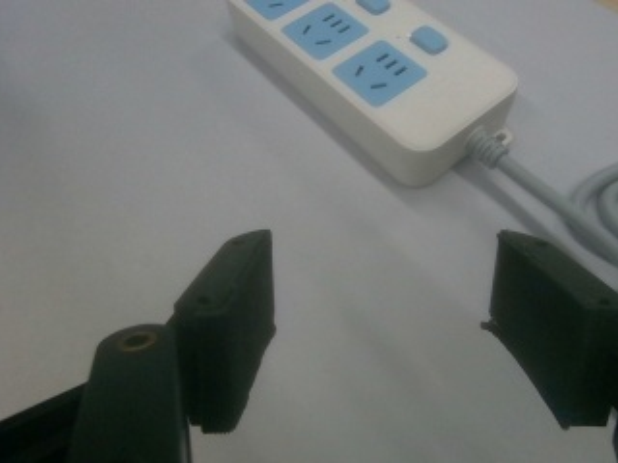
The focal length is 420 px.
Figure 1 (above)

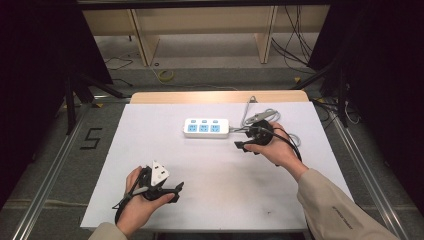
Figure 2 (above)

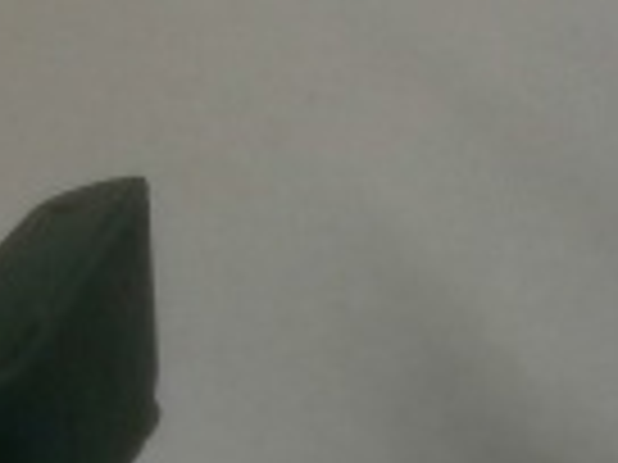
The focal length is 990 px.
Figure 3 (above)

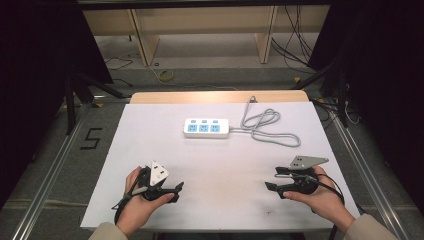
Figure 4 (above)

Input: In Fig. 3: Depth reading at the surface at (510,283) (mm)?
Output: 174 mm
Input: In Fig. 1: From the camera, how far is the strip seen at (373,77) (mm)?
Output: 198 mm
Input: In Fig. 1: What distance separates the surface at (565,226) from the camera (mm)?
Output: 188 mm
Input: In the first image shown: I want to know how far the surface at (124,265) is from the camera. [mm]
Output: 204 mm
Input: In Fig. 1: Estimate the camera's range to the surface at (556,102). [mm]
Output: 219 mm
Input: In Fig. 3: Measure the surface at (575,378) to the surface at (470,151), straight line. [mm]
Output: 48 mm
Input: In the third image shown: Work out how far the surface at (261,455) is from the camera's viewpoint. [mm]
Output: 166 mm
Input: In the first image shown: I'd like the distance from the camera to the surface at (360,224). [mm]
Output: 200 mm
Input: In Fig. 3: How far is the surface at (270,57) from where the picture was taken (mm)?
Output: 206 mm
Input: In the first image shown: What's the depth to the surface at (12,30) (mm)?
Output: 291 mm
